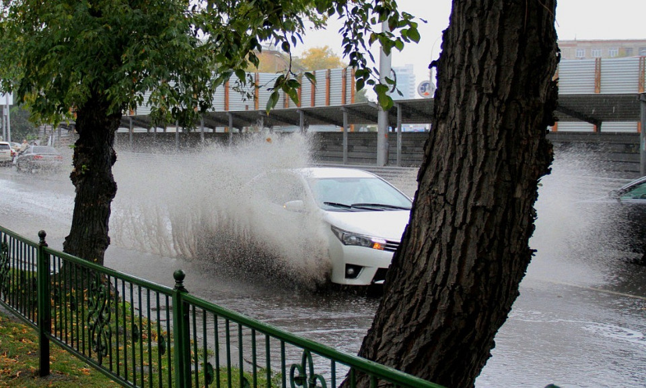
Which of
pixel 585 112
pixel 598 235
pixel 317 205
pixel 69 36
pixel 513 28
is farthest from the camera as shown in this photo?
pixel 585 112

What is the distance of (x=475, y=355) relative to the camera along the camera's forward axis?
3.07 m

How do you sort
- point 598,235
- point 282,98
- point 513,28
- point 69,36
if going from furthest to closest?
1. point 282,98
2. point 598,235
3. point 69,36
4. point 513,28

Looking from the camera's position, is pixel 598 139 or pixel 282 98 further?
pixel 282 98

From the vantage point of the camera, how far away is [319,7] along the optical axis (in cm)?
472

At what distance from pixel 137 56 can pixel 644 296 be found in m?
6.81

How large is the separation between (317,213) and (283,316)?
1718 mm

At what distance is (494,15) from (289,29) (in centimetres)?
200

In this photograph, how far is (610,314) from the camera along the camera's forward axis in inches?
298

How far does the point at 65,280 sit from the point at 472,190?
3.21 m

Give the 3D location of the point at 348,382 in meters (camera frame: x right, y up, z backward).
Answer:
(0.12, -0.84, -2.99)

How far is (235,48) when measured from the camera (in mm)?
4801

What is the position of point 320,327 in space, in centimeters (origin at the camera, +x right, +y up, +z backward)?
(-2, -136, -685)

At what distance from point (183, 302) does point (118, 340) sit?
39.9 inches

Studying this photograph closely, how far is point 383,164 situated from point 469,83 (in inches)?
750

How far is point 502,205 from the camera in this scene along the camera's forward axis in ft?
9.62

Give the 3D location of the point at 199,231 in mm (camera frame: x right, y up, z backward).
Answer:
(-1860, -563, -10078)

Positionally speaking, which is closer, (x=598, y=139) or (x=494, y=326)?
(x=494, y=326)

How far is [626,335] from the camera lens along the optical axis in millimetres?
6652

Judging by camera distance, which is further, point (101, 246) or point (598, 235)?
point (598, 235)

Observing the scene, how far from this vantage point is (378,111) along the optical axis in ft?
76.1

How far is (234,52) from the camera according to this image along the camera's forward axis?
4684mm

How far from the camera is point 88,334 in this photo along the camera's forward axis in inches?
176
